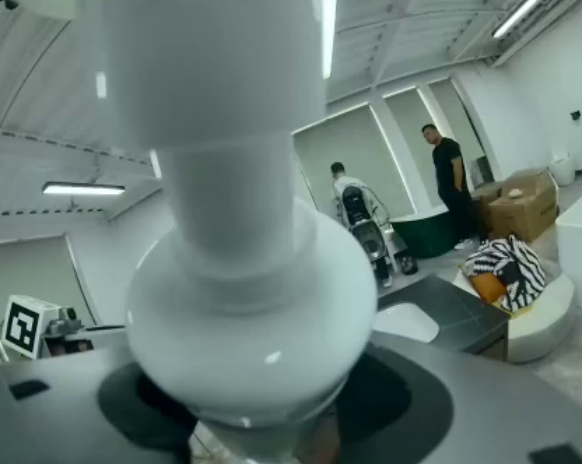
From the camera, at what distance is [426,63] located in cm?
257.5

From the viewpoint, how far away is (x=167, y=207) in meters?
3.450

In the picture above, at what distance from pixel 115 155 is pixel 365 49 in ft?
11.473

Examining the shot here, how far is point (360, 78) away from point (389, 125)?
0.857 meters

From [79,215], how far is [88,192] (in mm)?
1892

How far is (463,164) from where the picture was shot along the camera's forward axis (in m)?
2.054

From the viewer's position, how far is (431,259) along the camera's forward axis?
2590 millimetres

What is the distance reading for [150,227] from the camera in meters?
3.509

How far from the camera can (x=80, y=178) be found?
1976 millimetres

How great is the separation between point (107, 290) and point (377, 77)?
230.33 inches

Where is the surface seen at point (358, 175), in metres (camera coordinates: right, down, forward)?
(1.091, -0.897, 3.252)

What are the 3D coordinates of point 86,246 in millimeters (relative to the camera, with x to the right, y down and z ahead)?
(-3779, 308, 2895)

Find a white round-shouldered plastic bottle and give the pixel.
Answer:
(246,305)

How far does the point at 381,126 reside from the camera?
309.9cm

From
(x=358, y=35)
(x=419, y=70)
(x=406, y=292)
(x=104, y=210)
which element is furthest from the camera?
(x=104, y=210)

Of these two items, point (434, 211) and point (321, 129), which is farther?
point (321, 129)

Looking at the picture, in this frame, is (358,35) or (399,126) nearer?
(358,35)

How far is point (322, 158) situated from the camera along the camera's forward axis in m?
3.270
